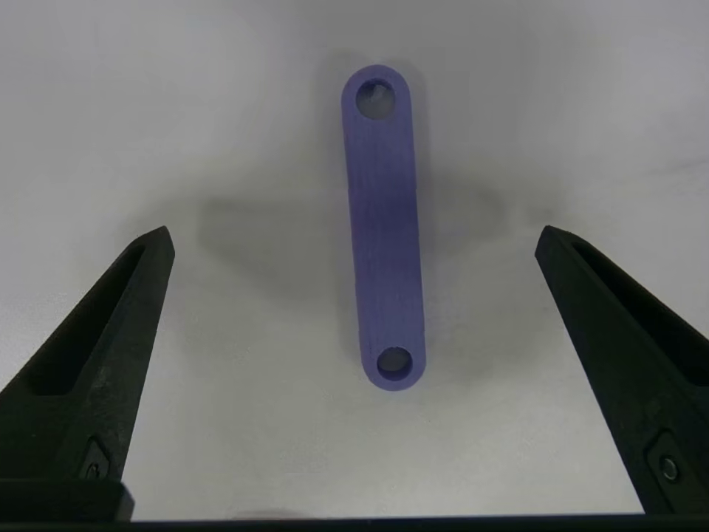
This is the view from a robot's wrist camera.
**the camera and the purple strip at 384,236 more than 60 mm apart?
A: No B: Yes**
B

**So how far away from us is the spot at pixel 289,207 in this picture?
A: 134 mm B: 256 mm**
A

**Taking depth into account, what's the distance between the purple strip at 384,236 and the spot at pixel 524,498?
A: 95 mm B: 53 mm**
A

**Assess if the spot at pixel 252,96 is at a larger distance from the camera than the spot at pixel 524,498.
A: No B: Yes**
A

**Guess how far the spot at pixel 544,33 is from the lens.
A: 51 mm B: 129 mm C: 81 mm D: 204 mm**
B

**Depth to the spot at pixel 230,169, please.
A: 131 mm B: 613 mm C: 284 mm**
A

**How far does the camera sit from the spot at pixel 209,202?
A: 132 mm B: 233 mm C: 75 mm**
A

